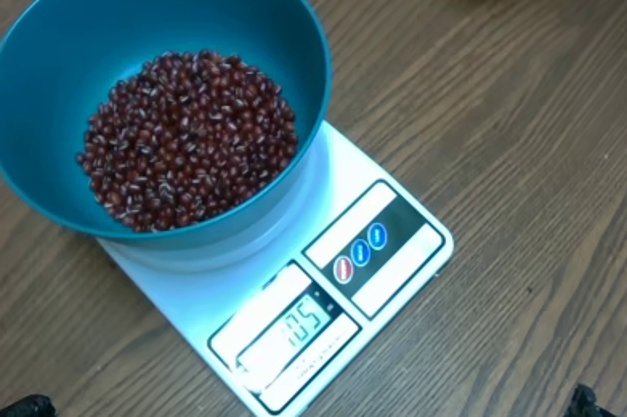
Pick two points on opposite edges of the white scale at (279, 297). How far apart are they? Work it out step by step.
Actual size: about 14.9 cm
Edge pixels: (188, 340), (368, 159)
Size in the image = sqrt((368 - 188)^2 + (340 - 159)^2) = 255 px
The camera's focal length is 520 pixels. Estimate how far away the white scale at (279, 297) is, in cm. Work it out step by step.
Distance from the camera = focal length * actual size / size in the image = 520 * 14.9 / 255 = 30.4 cm
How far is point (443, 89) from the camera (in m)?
0.36
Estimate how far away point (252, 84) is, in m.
0.31
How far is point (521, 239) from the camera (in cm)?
32.1
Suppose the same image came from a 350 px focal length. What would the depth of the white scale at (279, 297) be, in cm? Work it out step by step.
Distance from the camera = focal length * actual size / size in the image = 350 * 14.9 / 255 = 20.5 cm
